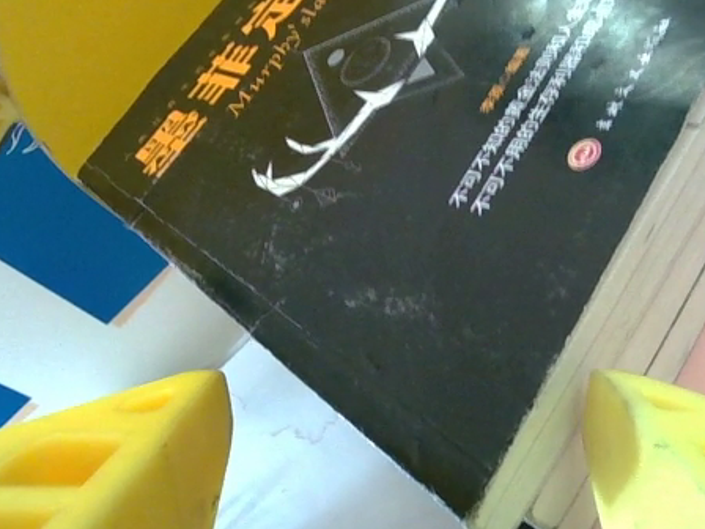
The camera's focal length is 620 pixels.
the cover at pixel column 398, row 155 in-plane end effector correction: 2 mm to the left, 16 mm up
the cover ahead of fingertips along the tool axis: 55 mm
